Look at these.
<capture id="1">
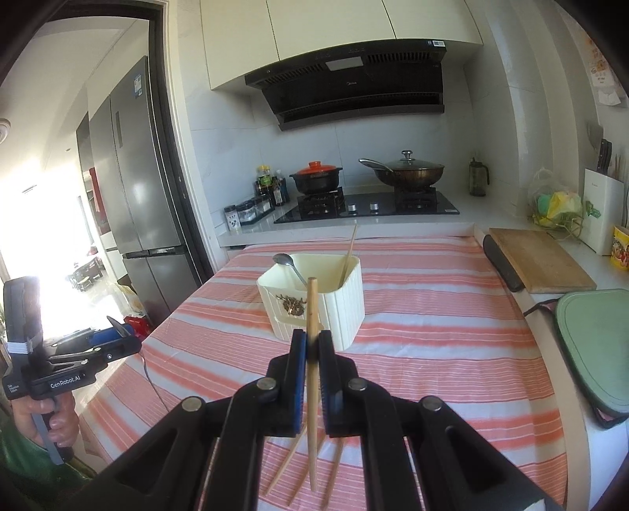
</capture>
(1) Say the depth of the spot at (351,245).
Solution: Around 69.4 centimetres.
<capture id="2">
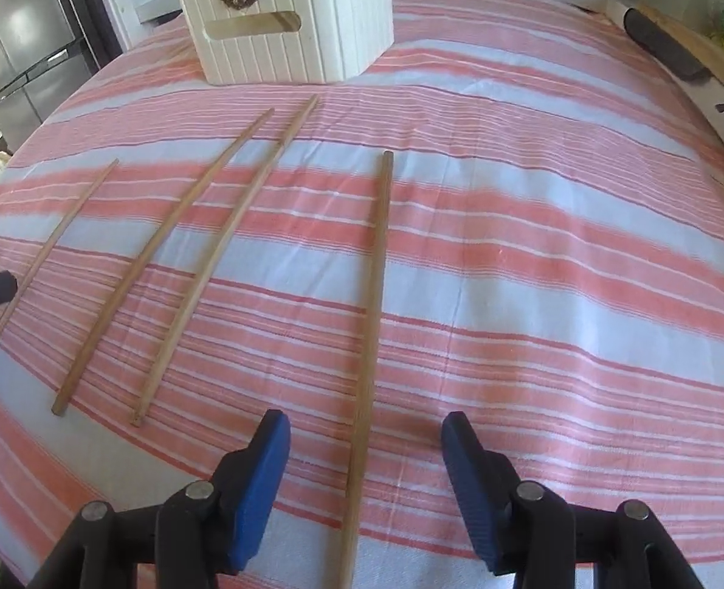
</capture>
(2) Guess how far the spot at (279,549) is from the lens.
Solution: Around 10.1 centimetres.
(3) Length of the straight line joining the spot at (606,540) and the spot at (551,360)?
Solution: Around 8.0 centimetres.
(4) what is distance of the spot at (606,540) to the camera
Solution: Around 5.7 centimetres.
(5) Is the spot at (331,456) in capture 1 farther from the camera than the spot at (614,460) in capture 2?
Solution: Yes.
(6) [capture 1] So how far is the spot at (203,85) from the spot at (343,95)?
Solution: Around 68.0 centimetres.
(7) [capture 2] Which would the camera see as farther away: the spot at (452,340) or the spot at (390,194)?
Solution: The spot at (390,194).
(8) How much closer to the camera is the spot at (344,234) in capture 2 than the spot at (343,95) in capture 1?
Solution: 75.8 centimetres.
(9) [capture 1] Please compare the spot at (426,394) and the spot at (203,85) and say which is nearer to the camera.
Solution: The spot at (426,394).
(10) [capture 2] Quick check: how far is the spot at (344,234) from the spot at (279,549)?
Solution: Around 13.4 centimetres.
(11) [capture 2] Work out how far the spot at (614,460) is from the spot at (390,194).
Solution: Around 15.8 centimetres.
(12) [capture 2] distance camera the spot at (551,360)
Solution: Around 12.9 centimetres.
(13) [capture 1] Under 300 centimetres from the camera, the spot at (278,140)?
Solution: Yes.
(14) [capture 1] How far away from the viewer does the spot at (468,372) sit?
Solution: Around 28.9 centimetres.
